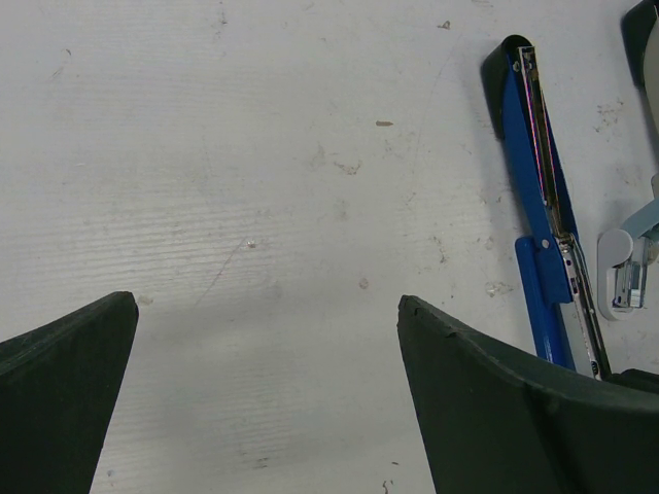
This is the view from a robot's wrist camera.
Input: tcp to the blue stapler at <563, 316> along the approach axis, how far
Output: Looks like 7.7 centimeters.
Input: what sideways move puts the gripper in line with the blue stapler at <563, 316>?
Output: Estimate: 19.7 centimeters right.
